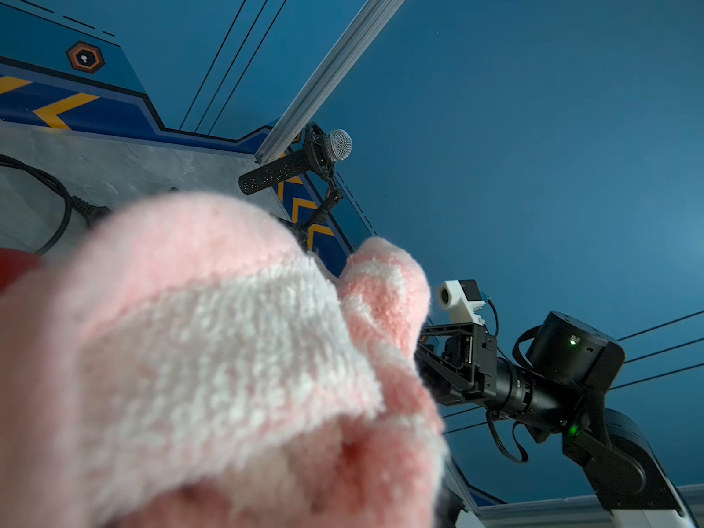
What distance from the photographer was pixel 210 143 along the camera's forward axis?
2.239ft

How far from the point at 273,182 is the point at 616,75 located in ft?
1.961

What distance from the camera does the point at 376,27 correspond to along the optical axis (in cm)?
64.9

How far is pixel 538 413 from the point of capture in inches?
13.91

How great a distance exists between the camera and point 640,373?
60.2 cm

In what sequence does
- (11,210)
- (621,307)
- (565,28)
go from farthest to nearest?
(621,307), (565,28), (11,210)

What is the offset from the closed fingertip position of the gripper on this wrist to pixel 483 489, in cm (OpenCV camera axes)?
(32.2, 46.1, 66.7)

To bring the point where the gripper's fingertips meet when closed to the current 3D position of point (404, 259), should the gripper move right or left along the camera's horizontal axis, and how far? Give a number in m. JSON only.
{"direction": "right", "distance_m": 0.029}

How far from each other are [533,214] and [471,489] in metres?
0.635

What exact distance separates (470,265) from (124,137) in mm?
744

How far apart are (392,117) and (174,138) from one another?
1.597 feet

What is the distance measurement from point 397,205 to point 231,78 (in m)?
0.437

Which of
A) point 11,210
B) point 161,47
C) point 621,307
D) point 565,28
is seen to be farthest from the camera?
point 621,307

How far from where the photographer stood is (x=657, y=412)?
0.602 m

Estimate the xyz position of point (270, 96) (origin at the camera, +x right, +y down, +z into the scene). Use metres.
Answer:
(-0.197, -0.375, 0.684)

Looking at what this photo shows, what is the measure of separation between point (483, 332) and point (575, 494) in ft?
1.922

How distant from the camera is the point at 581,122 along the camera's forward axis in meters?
0.555

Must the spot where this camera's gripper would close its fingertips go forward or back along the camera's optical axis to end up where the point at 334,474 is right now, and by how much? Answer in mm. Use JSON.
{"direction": "back", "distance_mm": 38}

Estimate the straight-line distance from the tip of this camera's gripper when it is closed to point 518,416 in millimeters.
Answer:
342

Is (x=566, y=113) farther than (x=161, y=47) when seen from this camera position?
Yes

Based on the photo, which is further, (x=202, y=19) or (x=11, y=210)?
(x=202, y=19)

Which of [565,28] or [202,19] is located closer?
[202,19]

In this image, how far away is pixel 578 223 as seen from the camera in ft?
1.912

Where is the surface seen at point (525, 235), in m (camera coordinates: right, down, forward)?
(0.333, -0.052, 0.619)

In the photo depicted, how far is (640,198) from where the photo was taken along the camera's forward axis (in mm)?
543

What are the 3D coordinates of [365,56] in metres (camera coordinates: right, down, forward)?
(0.027, -0.447, 0.683)

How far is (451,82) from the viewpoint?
62.4cm
